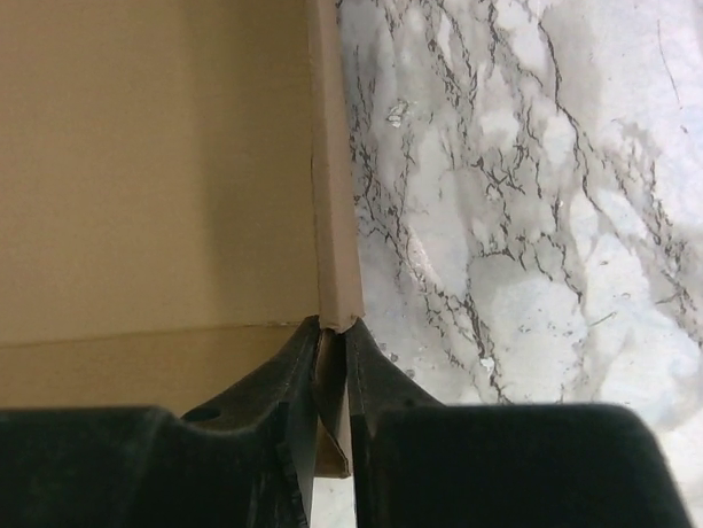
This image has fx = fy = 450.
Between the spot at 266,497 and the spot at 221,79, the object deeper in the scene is the spot at 221,79.
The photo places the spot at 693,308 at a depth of 0.205 m.
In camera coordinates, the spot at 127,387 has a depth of 0.187 m.
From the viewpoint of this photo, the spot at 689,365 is 0.209 m away.
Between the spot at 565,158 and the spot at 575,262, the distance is 0.047 m.
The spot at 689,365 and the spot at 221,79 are 0.251 m apart.
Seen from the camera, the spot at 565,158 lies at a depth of 0.198 m.
